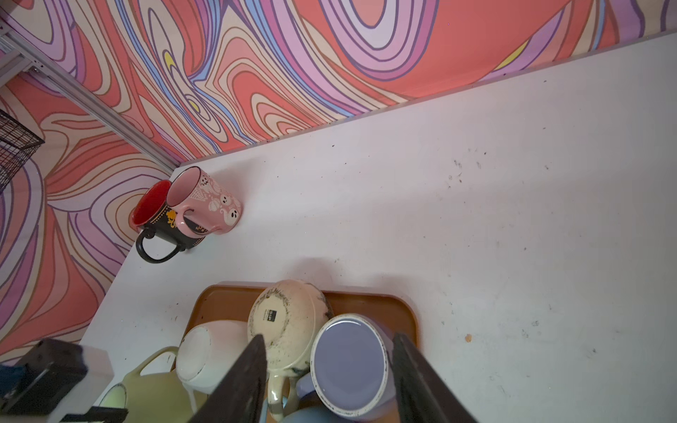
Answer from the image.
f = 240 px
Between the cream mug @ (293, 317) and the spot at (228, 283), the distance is 23.5 centimetres.
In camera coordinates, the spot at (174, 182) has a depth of 46.9 centimetres.
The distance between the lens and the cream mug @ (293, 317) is 26.2 centimetres.
